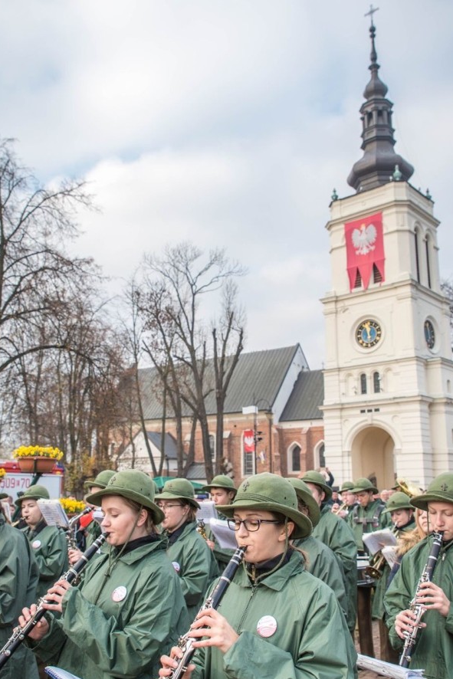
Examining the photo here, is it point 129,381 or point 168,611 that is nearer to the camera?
point 168,611

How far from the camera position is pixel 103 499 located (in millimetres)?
3504

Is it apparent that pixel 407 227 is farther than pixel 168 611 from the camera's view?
Yes

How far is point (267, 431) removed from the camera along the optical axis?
5093cm

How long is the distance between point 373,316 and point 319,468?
12730 mm

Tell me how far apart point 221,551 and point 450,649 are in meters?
4.11

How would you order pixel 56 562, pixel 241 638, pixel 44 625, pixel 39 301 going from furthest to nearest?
pixel 39 301 > pixel 56 562 > pixel 44 625 > pixel 241 638

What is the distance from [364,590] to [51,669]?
280 inches

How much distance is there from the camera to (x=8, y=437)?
73.2ft

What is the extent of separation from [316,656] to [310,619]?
0.46ft

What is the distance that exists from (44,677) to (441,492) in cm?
530

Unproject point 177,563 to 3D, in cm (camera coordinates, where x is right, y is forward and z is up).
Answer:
(-42, 529, -192)

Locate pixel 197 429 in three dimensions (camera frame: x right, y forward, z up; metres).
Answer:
(-2.64, 56.56, -8.16)

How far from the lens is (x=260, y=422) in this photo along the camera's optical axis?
5120cm

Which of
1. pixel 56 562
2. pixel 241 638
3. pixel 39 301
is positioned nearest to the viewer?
pixel 241 638

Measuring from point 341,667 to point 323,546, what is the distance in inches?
97.6

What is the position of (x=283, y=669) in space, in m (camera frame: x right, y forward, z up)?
(0.21, 2.26, -1.21)

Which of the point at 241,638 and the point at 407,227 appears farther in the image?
the point at 407,227

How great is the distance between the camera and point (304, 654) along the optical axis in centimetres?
239

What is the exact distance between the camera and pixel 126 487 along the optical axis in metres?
3.38

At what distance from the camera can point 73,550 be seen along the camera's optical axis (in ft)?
16.5

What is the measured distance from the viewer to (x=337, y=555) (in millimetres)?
5812

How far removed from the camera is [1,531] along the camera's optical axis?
13.6 ft
